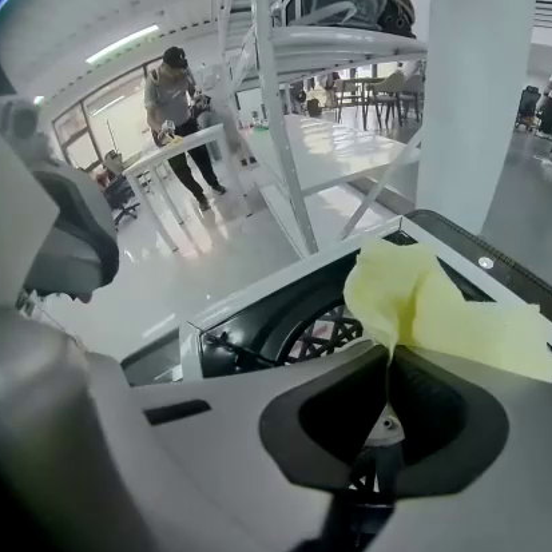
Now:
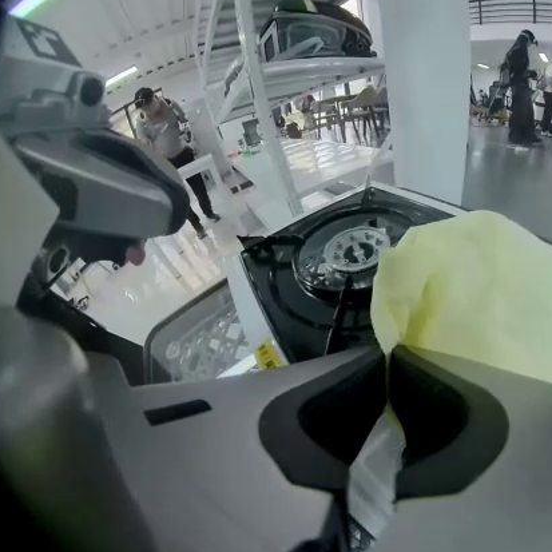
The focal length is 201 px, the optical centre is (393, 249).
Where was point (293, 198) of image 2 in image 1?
[295, 193]
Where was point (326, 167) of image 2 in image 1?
[343, 156]
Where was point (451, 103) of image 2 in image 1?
[497, 108]
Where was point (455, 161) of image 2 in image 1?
[488, 173]
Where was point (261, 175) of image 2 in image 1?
[266, 157]
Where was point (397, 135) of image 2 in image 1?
[428, 133]
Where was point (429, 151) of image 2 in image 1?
[463, 160]
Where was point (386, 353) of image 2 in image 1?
on the gripper
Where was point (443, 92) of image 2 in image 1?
[491, 94]
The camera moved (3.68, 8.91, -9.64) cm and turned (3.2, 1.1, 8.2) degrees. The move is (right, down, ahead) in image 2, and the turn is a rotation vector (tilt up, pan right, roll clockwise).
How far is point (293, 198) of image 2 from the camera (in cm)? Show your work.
Same point in image 1: (295, 193)
Lens distortion: too large to triangulate
Depth by eye ≈ 60.9 cm
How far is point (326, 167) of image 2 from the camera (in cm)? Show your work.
Same point in image 1: (343, 156)
Lens distortion: too large to triangulate
Depth by eye ≈ 85.0 cm
